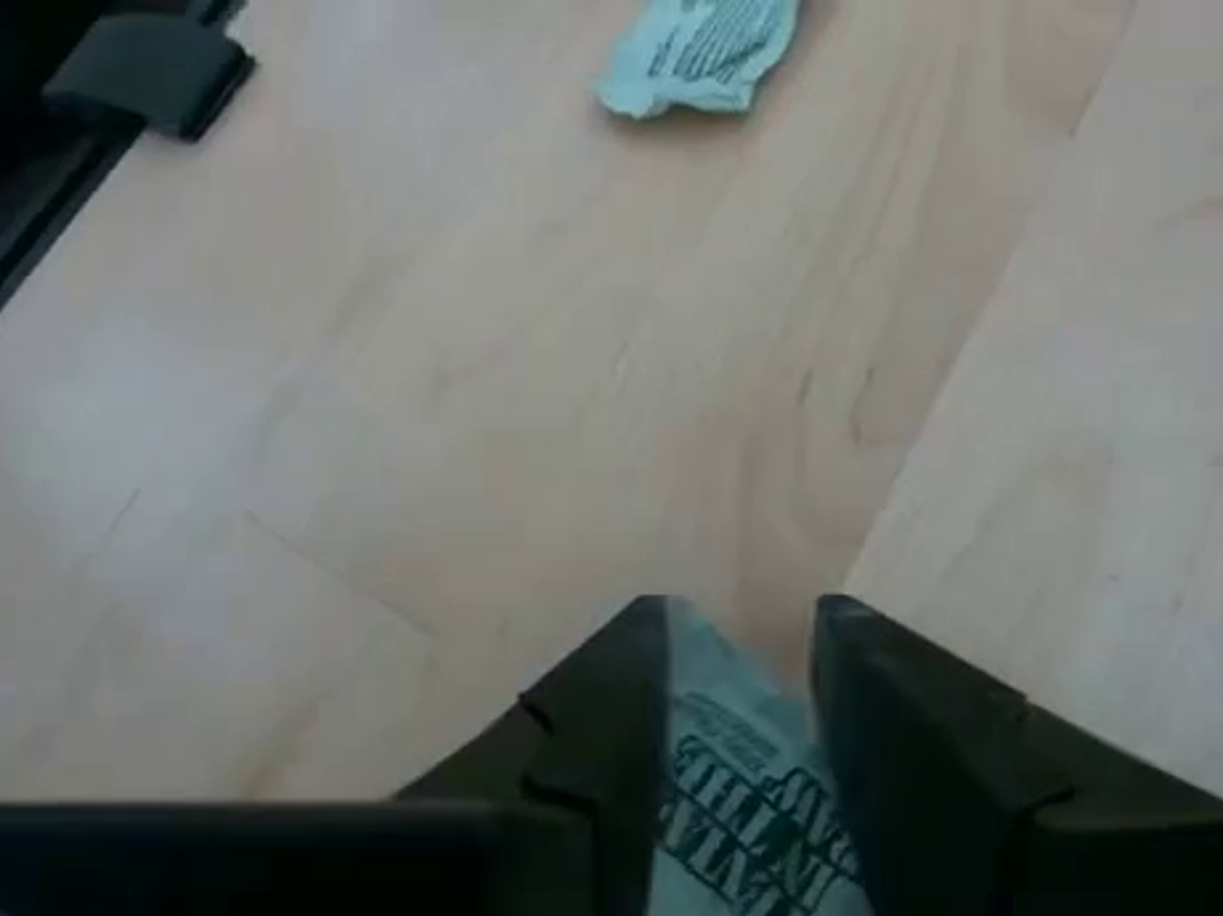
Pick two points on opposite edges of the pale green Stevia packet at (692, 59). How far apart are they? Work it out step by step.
True size ≈ 2.2 cm
Edges: (614, 59), (778, 59)
Size in the image = 778 − 614 = 164 px
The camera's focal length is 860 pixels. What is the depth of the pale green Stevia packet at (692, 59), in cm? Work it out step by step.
Depth = focal length × true size ÷ size in the image = 860 × 2.2 ÷ 164 = 11.5 cm
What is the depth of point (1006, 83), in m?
0.102
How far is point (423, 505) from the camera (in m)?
0.101
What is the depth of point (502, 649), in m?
0.093
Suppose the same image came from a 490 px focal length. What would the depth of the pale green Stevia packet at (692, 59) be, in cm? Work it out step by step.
Depth = focal length × true size ÷ size in the image = 490 × 2.2 ÷ 164 = 6.6 cm
